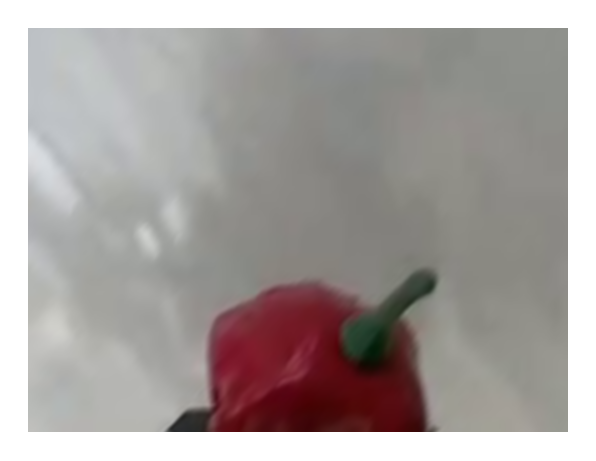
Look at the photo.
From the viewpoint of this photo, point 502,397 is 169 mm away.
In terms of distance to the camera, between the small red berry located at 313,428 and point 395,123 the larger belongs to point 395,123.
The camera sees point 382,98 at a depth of 162 mm.
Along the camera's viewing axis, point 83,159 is 162 mm out.
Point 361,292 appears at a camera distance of 166 mm.
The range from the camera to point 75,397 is 167 mm.
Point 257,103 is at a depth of 162 mm.
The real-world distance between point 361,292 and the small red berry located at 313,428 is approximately 82 mm.
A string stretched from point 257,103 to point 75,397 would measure 70 mm.
